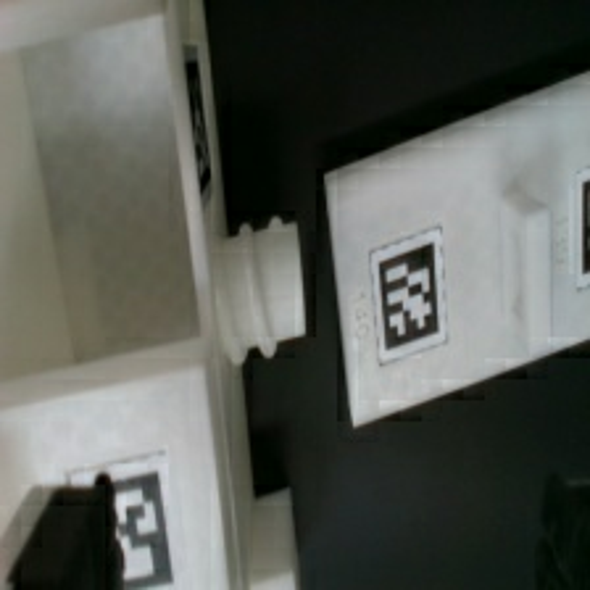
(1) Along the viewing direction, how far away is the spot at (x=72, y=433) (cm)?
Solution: approx. 10.5cm
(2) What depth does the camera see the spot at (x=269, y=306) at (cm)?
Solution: approx. 12.0cm
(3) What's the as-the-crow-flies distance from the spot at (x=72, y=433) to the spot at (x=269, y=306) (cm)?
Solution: approx. 5.4cm
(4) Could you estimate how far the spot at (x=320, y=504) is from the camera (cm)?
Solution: approx. 17.7cm
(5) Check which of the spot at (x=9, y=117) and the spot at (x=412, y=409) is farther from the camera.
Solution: the spot at (x=412, y=409)
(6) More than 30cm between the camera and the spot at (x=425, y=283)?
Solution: no
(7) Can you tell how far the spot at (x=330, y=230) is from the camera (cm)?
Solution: approx. 14.6cm
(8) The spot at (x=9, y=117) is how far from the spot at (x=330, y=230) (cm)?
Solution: approx. 10.8cm
